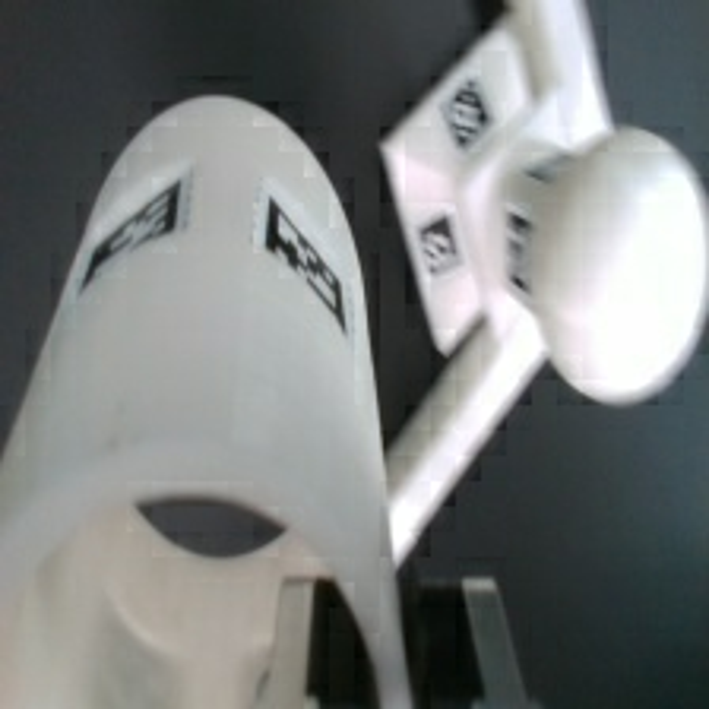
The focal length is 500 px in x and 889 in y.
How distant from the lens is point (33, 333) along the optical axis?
26.3 cm

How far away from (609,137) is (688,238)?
33mm

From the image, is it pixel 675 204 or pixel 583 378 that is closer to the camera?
pixel 675 204

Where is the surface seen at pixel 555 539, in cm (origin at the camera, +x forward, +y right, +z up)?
(38.0, 14.8, -8.1)

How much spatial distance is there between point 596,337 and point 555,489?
205mm

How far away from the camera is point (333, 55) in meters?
0.276

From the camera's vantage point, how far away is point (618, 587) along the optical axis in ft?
1.331

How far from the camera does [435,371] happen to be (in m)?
0.329

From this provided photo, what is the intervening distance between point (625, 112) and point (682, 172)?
0.173 metres

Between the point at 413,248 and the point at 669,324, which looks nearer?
the point at 669,324

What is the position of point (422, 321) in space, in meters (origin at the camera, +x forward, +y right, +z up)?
(0.320, 0.040, 0.010)

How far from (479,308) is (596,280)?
0.453 feet

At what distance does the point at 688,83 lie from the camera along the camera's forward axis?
337 millimetres

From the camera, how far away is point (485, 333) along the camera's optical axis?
322 millimetres

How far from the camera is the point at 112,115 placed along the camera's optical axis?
25.4cm

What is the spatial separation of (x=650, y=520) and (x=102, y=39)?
423 millimetres

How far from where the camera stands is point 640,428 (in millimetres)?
381

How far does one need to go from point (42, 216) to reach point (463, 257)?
230mm

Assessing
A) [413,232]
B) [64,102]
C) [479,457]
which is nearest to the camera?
[64,102]

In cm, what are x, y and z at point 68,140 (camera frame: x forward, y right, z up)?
(25.1, -14.6, 5.9)

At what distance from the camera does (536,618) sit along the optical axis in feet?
1.277

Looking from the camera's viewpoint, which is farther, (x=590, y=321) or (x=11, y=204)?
(x=11, y=204)

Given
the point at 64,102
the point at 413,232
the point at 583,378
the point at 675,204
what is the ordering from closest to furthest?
the point at 675,204 < the point at 583,378 < the point at 64,102 < the point at 413,232
